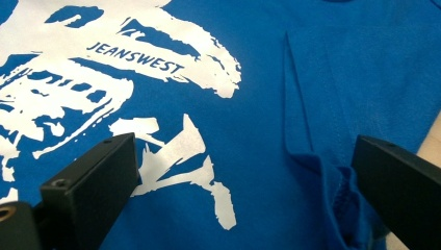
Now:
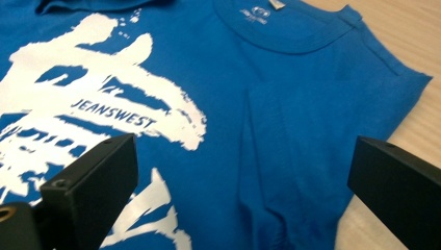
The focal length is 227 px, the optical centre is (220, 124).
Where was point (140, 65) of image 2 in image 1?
[163, 7]
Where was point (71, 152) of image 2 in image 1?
[89, 97]
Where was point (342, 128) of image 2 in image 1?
[401, 77]
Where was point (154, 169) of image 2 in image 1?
[185, 115]
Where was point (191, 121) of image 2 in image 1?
[224, 68]
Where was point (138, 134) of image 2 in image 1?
[165, 80]
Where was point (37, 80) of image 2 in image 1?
[47, 21]
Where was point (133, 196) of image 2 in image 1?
[162, 145]
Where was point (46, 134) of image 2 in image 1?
[60, 78]
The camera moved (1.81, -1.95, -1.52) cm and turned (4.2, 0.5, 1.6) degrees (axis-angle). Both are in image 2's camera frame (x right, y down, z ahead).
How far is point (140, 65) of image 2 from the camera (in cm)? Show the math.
Match in image 1: (163, 7)
Lens distortion: small
Without the rotation = (163, 7) rotated by (-4.2, -0.5, -1.6) degrees = (160, 29)
Parallax in y = 29 - 65 = -36 px
Pixels from centre = 29 - 124 = -95 px
Depth = (focal length * move down - pixels from centre * move ahead) / parallax = (227 * (-1.95) - (-95) * (-1.52)) / (-36) = (-442.65 - 144.4) / (-36) = -587.05 / (-36) = 16.3 cm
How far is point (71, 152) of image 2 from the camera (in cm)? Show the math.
Match in image 1: (89, 97)
Lens distortion: small
Without the rotation = (89, 97) rotated by (-4.2, -0.5, -1.6) degrees = (87, 117)
Parallax in y = 117 - 152 = -35 px
Pixels from centre = 117 - 124 = -7 px
Depth = (focal length * move down - pixels from centre * move ahead) / parallax = (227 * (-1.95) - (-7) * (-1.52)) / (-35) = (-442.65 - 10.64) / (-35) = -453.29 / (-35) = 13.0 cm
